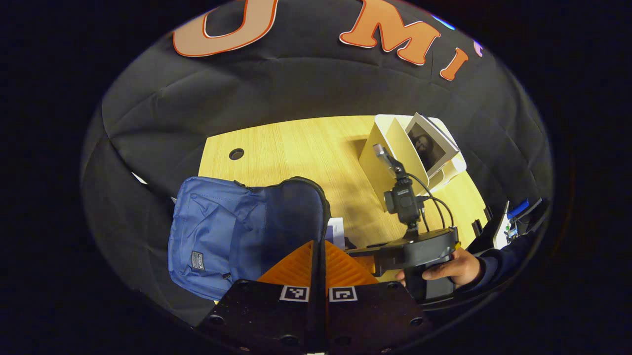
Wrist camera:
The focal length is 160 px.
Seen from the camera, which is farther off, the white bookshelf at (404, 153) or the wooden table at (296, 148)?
When the white bookshelf at (404, 153) and the wooden table at (296, 148) are compared by camera distance, the farther is the wooden table.
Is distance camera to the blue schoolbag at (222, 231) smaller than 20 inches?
yes
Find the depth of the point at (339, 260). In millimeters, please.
The depth of the point at (339, 260) is 106 millimeters.
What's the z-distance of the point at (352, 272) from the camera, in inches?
From the lens, the point at (352, 272) is about 3.4 inches away.
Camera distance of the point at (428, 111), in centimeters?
From the viewpoint of this photo, the point at (428, 111) is 64.8 centimeters away.
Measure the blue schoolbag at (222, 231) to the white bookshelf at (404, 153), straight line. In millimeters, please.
The blue schoolbag at (222, 231) and the white bookshelf at (404, 153) are 509 millimeters apart.
